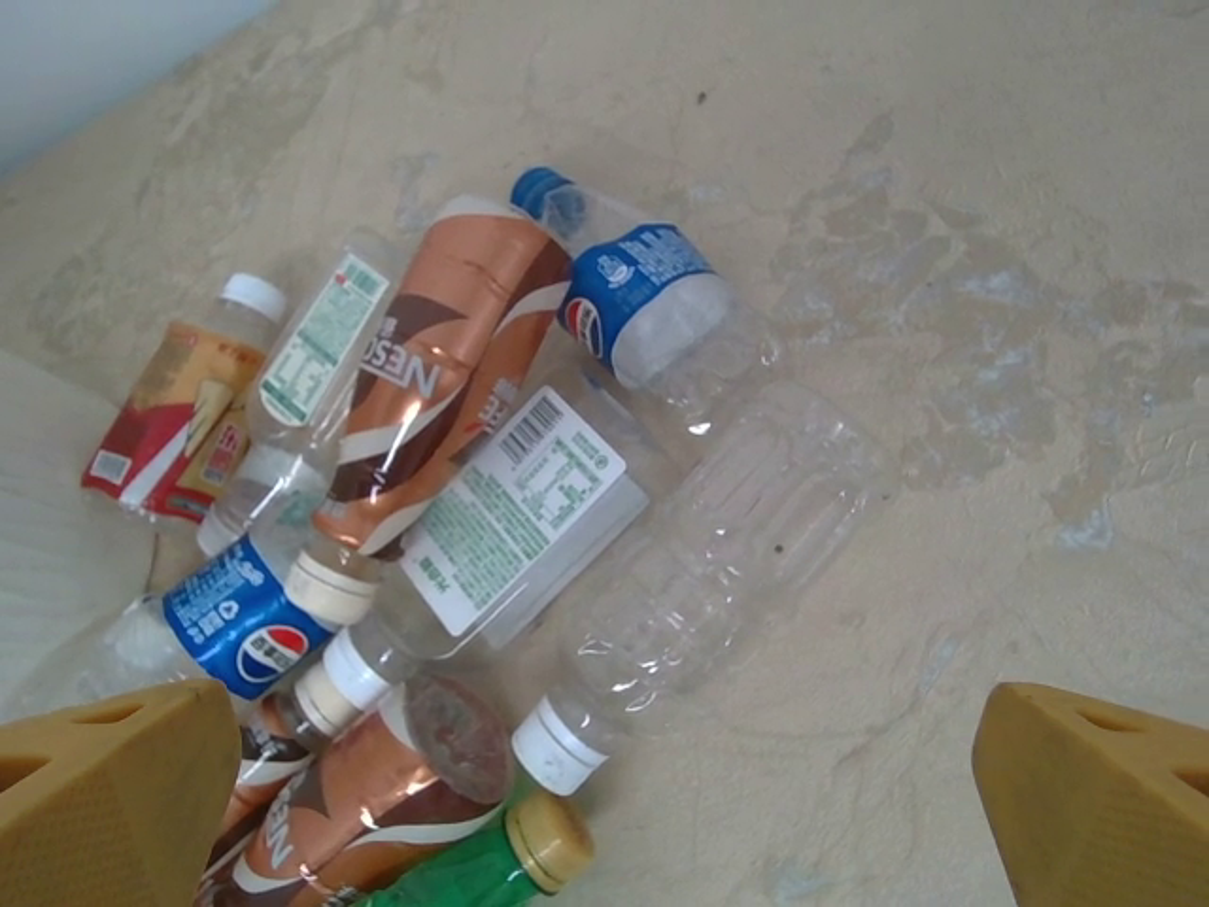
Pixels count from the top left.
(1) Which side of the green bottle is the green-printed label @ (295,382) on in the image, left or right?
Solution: left
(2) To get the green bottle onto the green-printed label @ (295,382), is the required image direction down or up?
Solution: up
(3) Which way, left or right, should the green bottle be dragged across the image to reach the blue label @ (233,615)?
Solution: left
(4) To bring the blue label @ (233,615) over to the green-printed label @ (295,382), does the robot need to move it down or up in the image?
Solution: up
